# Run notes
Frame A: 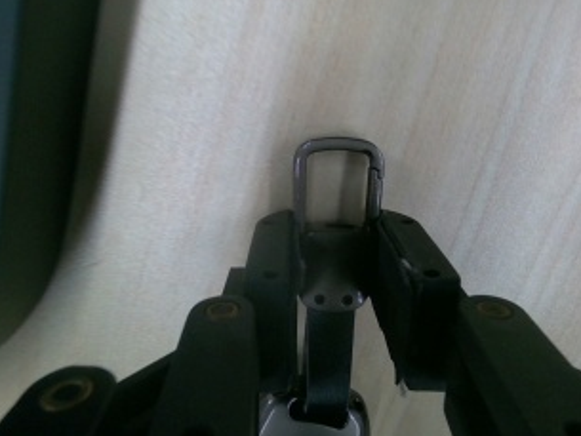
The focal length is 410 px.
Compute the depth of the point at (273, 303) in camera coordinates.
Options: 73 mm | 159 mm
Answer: 73 mm
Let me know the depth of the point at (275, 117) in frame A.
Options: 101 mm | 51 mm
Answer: 101 mm
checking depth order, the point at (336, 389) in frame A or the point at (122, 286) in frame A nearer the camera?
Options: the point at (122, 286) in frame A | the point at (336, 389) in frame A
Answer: the point at (336, 389) in frame A
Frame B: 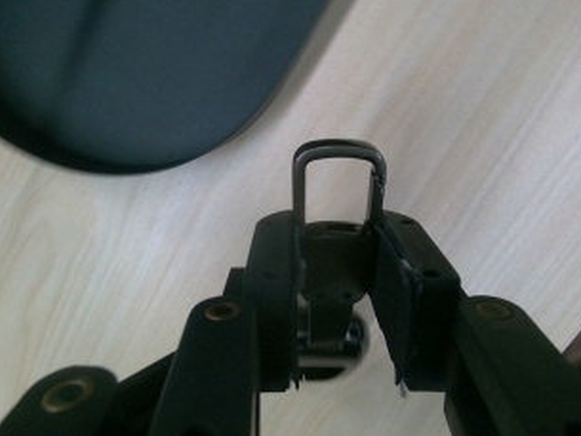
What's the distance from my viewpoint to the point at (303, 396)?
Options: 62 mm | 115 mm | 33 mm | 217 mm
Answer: 217 mm
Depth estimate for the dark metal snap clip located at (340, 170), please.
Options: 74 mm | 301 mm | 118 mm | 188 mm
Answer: 188 mm
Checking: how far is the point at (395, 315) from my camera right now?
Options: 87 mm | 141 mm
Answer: 87 mm
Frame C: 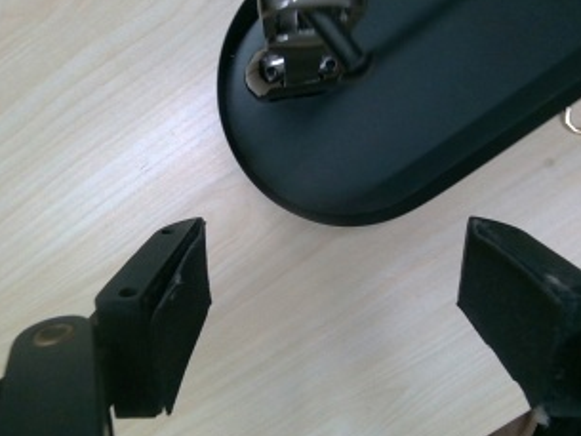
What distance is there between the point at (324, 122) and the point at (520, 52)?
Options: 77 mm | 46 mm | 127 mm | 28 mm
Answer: 127 mm
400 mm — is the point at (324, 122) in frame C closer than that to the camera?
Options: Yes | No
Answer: Yes
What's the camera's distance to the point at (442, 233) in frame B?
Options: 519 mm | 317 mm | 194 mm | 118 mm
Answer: 194 mm
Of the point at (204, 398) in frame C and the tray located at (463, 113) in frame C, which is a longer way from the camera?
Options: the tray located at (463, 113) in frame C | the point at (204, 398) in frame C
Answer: the point at (204, 398) in frame C
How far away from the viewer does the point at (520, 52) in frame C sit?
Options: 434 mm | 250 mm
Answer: 250 mm
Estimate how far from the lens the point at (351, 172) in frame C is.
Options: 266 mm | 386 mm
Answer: 266 mm
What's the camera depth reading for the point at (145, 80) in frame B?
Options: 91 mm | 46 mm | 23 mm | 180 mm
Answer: 180 mm
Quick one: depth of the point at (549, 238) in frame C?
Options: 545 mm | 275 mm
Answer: 275 mm
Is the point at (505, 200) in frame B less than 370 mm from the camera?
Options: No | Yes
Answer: Yes
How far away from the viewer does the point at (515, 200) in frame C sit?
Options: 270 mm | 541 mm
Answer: 270 mm
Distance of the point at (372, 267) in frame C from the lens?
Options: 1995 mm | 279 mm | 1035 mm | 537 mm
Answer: 279 mm
